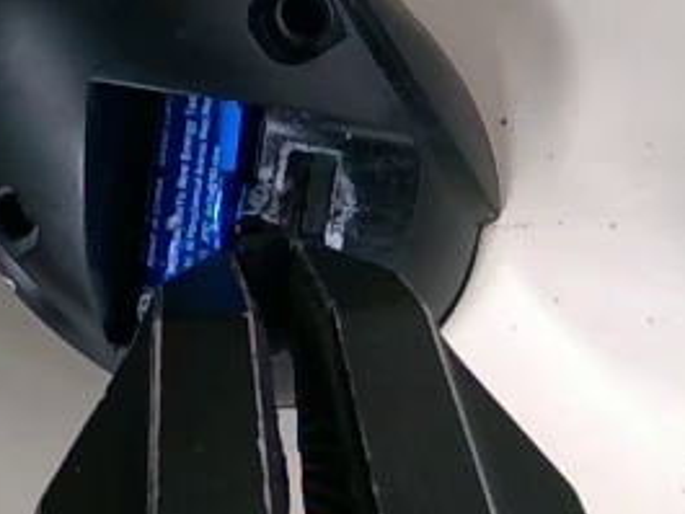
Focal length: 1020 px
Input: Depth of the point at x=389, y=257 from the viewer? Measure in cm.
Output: 11.9cm
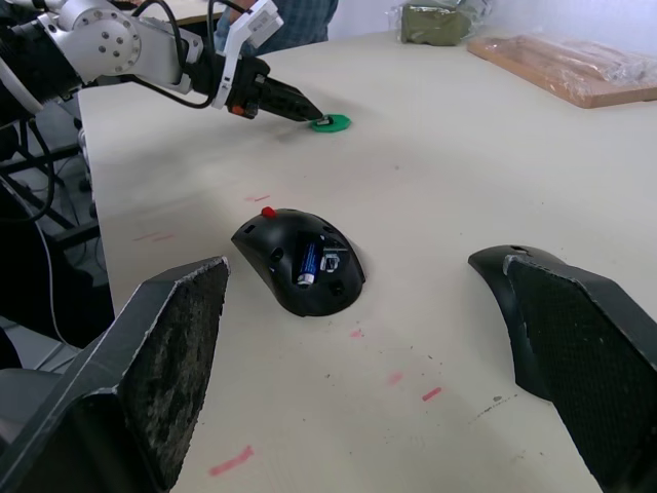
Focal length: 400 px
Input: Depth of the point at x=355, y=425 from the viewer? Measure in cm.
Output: 19.1cm
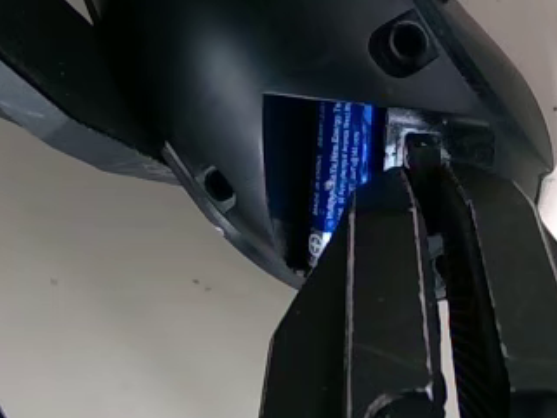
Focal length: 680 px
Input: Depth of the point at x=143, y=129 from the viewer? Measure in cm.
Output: 12.3cm
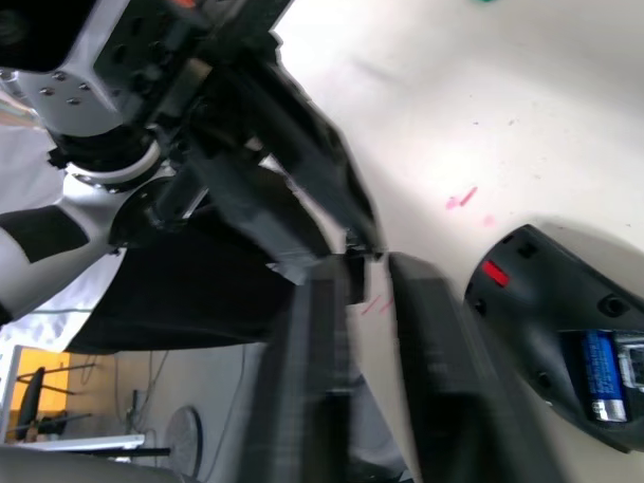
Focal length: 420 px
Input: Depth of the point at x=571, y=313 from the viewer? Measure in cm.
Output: 16.7cm
